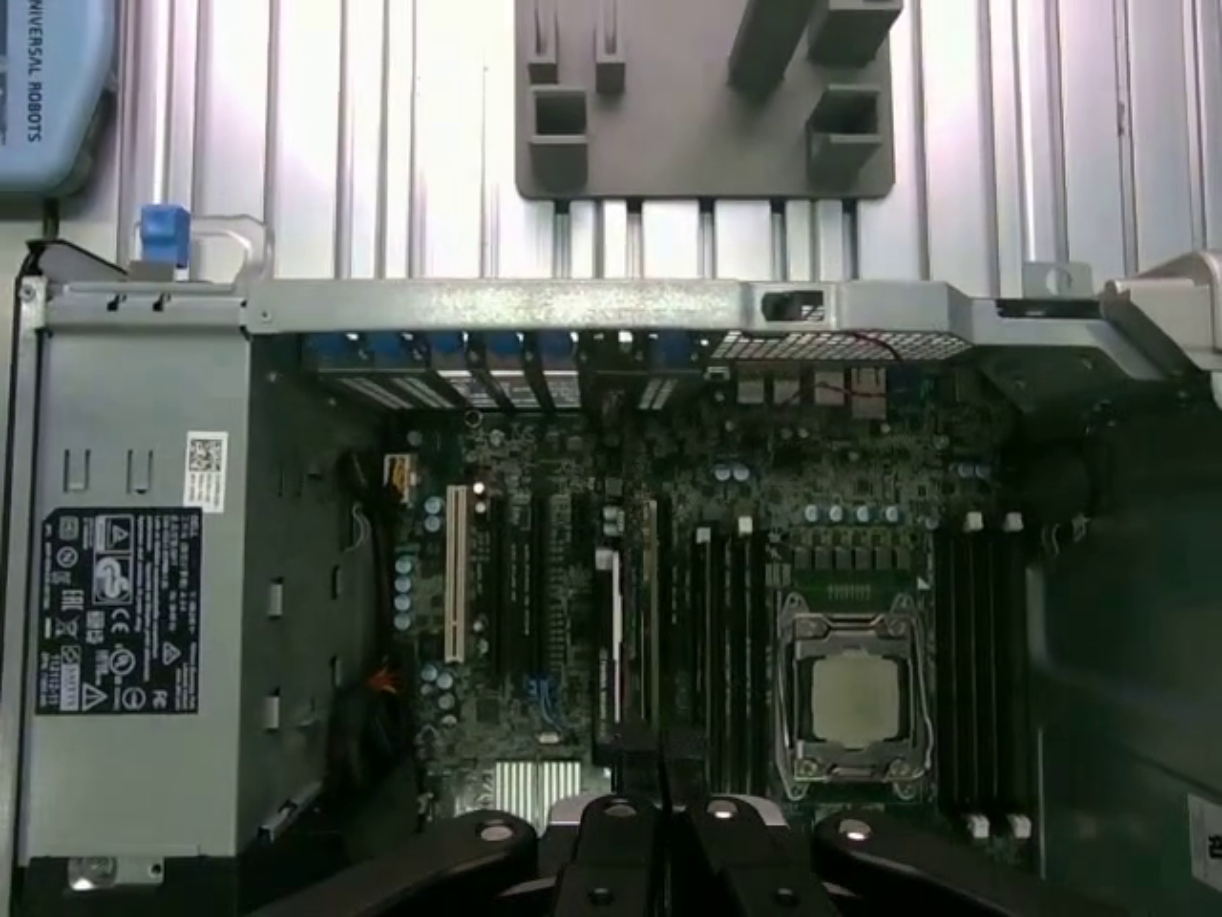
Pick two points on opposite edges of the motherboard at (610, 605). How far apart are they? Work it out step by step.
Real span ~ 27.5 cm
Endpoints: (395, 617), (943, 589)
Span in pixels = sqrt((943 - 395)**2 + (617 - 589)**2) = 549 px
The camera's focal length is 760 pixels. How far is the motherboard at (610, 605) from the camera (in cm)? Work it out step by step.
Depth = focal length * real span / span in pixels = 760 * 27.5 / 549 = 38.1 cm
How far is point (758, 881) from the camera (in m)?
0.09
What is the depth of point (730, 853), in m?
0.10
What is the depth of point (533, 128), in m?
0.37
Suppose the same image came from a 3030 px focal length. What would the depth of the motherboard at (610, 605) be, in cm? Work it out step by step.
Depth = focal length * real span / span in pixels = 3030 * 27.5 / 549 = 151.8 cm
